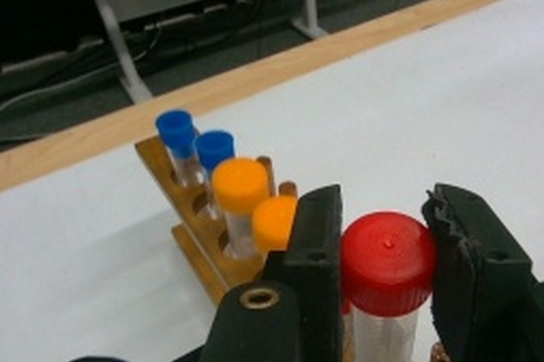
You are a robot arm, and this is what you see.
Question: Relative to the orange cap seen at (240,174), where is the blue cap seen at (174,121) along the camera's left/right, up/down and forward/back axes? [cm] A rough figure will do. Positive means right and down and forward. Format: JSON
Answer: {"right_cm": -4, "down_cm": -3, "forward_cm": 4}

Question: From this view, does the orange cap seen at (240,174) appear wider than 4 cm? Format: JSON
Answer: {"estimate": false}

